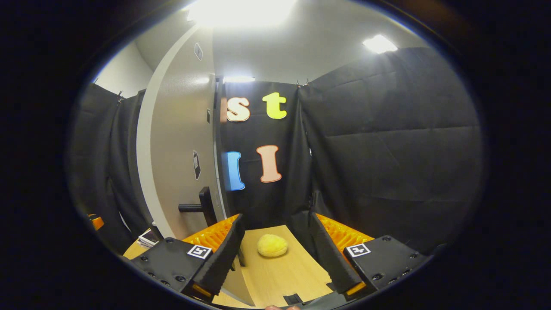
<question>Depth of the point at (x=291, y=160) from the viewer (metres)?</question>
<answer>1.121 metres.</answer>
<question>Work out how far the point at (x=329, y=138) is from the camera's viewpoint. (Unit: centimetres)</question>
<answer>88.4 centimetres.</answer>
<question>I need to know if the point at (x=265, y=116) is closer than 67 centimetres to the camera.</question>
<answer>No.</answer>
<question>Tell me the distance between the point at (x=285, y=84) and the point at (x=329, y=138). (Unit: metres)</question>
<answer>0.770 metres.</answer>
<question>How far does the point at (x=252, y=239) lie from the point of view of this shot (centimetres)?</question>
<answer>76.0 centimetres.</answer>
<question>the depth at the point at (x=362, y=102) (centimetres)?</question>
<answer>64.1 centimetres.</answer>
